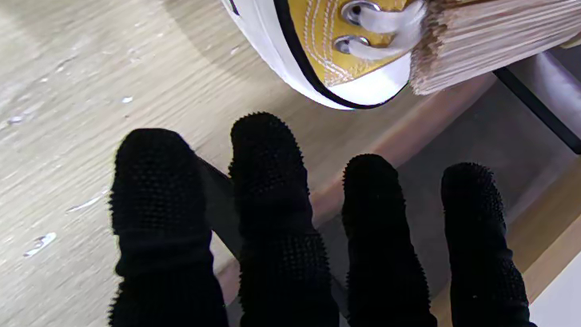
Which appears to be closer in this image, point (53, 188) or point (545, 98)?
point (53, 188)

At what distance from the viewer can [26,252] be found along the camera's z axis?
0.688 feet

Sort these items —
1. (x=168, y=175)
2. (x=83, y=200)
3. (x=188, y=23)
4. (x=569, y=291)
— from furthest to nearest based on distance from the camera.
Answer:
(x=569, y=291)
(x=83, y=200)
(x=188, y=23)
(x=168, y=175)

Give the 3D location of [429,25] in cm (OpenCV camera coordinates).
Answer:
(4.4, -4.3, 13.2)

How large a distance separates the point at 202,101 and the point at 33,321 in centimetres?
16.0

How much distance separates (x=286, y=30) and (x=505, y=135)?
1.279 feet

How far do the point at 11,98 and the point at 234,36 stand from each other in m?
0.077

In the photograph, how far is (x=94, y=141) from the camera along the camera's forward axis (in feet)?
0.596

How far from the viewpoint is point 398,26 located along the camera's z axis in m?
0.132

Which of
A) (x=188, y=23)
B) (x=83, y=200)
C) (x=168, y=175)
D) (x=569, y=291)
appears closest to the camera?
(x=168, y=175)

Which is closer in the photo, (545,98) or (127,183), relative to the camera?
(127,183)

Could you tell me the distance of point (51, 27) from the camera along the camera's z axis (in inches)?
5.29

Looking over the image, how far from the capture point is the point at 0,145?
0.513ft

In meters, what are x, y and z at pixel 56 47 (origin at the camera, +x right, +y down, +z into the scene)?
(-0.065, -0.033, 0.140)

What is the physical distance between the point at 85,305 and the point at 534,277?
0.261 meters

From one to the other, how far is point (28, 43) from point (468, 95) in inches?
16.69

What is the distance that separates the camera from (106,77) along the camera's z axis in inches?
6.35

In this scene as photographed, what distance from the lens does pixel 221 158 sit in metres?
0.262

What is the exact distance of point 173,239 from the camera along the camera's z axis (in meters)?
0.080

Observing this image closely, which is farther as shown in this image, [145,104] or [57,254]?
[57,254]

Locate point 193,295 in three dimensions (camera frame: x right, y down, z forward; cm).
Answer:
(-1.6, 2.3, 8.0)

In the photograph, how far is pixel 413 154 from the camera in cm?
45.6

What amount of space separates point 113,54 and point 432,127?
0.370 metres
